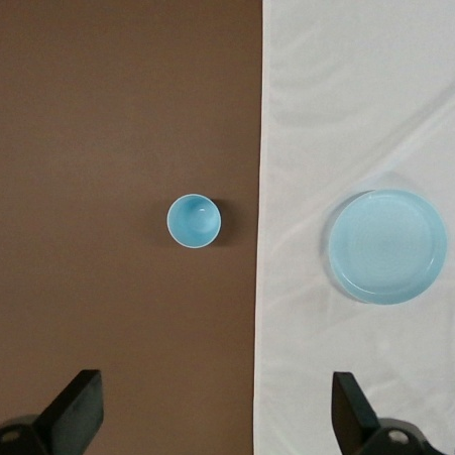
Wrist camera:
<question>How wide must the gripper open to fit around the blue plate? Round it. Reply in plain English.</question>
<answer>Edge to edge, the blue plate spans 19 centimetres.</answer>
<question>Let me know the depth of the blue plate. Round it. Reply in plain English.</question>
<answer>Along the camera's viewing axis, the blue plate is 62 centimetres out.</answer>
